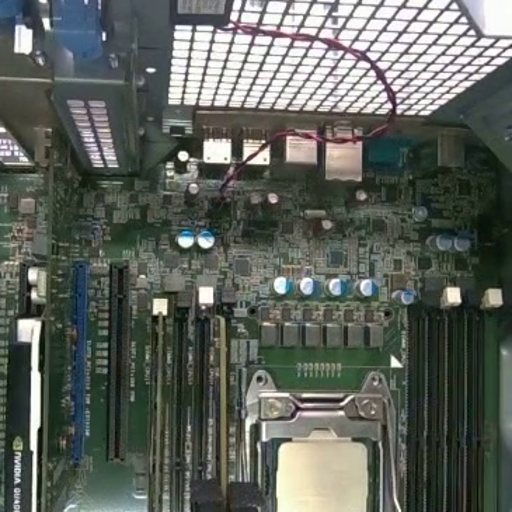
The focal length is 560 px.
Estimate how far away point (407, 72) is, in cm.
19.2
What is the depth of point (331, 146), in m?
0.240
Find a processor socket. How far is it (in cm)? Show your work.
Pixel: (320, 487)
Edge pixels: (250, 465), (396, 458)
Size in pixels = √((396 - 250)² + (465 - 458)²) = 146 px
Actual size ≈ 7.0 cm
Depth = focal length · actual size / size in pixels = 560 · 7.0 / 146 = 26.8 cm
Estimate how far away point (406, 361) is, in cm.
27.0
